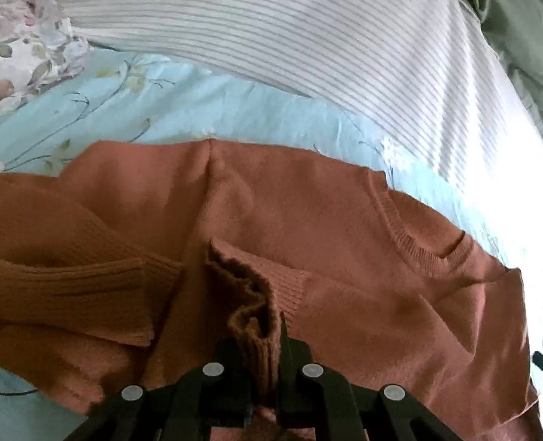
how far past the spot at (98,326) is the spot at (462,104), depth-wise
Roughly 20.2 cm farther from the camera.
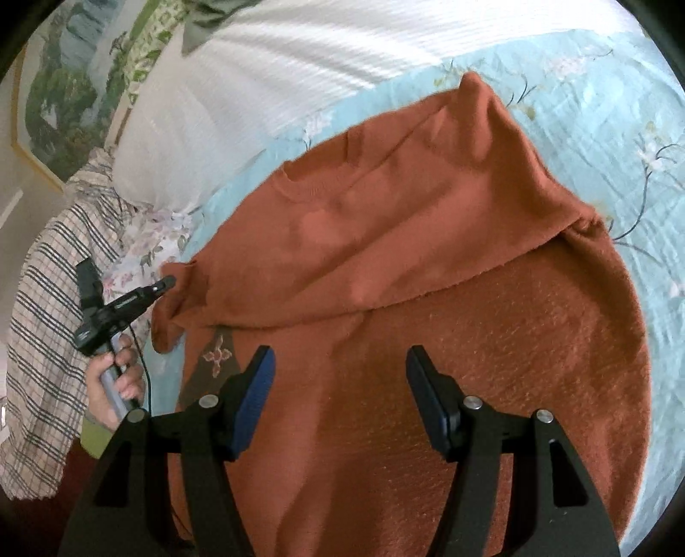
how far past the spot at (367,344) is the spot at (309,123), depth-wise
Roughly 23.0 cm farther from the camera.
